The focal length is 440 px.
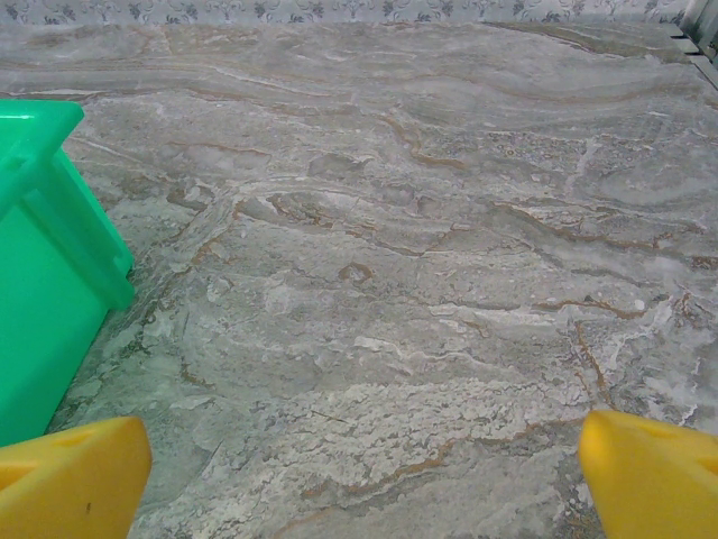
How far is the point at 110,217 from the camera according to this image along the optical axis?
22.8 centimetres

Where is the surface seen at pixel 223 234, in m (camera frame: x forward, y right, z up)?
(0.218, -0.068, 0.018)

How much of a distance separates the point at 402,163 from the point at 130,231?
0.149 m

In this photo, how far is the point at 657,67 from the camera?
0.308 meters

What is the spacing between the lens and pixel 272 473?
149 millimetres

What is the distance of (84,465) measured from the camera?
7.4 cm

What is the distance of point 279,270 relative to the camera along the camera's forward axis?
20.3cm

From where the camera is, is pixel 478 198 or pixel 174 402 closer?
pixel 174 402

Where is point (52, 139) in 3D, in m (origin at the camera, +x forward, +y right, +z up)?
(0.142, -0.101, 0.043)

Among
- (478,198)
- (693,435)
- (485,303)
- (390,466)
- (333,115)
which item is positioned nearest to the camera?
(693,435)

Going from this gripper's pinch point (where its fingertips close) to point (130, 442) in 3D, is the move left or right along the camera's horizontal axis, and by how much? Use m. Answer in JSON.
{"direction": "left", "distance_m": 0.047}

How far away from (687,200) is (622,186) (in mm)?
32

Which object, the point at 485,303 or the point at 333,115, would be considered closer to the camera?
the point at 485,303

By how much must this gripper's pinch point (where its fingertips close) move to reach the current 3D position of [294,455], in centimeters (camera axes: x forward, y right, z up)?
(5.9, -2.4, -2.9)

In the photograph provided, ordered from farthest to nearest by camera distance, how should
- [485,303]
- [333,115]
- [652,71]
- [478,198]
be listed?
[652,71] → [333,115] → [478,198] → [485,303]

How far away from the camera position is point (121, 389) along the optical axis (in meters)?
0.169

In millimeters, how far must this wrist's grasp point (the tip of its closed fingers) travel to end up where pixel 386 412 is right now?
71

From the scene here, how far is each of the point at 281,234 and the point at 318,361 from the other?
72 millimetres

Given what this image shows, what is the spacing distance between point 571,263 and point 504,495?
110mm

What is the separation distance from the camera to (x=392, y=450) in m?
0.153

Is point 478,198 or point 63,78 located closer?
point 478,198

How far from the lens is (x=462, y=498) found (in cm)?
14.3

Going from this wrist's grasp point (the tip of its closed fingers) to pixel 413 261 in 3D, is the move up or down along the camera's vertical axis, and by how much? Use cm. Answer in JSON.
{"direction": "up", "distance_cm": 4.0}

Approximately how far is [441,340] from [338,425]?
0.053 m

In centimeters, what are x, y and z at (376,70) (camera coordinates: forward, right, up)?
(31.4, 1.1, 14.4)

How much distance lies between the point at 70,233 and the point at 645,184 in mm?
270

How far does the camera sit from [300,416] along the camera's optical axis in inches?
6.35
